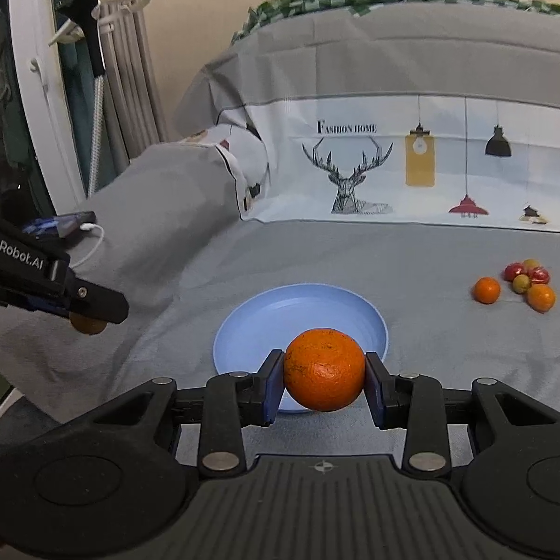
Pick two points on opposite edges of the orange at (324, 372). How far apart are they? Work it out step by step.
Real size ≈ 3.3 cm
Opposite edges: (324, 328), (324, 412)
Apparent size = 412 - 328 = 84 px
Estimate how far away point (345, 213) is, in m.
0.691
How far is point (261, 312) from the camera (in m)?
0.451
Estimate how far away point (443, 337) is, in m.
0.398
